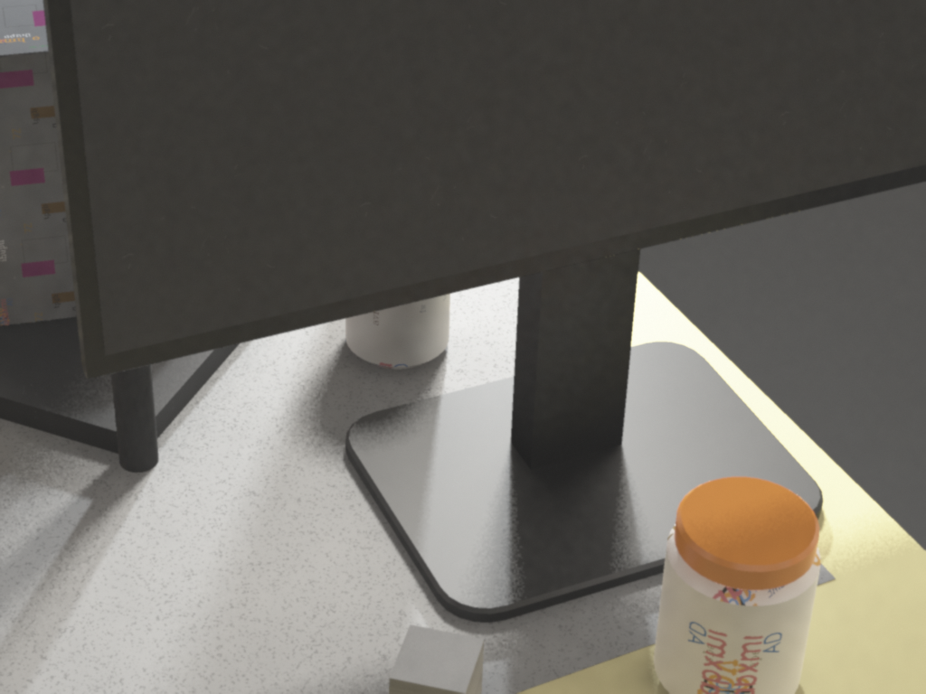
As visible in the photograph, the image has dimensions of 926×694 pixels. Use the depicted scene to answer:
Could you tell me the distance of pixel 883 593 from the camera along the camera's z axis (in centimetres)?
101.6

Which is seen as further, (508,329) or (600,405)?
(508,329)

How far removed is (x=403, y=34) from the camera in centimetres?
87.1

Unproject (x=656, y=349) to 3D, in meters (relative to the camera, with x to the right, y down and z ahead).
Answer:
(0.112, 0.001, 1.161)

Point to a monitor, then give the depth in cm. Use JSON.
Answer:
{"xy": [463, 186], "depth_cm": 93.1}

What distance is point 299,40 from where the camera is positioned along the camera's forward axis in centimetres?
85.0

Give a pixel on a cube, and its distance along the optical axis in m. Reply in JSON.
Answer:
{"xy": [438, 663], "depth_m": 0.918}

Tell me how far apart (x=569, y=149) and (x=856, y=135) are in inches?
6.58

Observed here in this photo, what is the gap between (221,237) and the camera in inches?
35.04

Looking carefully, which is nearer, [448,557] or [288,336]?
[448,557]

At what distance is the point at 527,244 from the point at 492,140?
2.59 inches

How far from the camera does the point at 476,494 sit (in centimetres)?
105.3

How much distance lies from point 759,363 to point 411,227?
1.500 metres

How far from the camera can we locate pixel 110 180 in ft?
2.789

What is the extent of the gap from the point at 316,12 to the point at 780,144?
271 mm

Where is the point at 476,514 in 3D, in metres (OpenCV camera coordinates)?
(0.007, 0.087, 1.041)

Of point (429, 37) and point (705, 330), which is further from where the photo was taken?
point (705, 330)

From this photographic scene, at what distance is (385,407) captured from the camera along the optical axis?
3.695ft

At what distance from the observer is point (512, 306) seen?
3.965ft
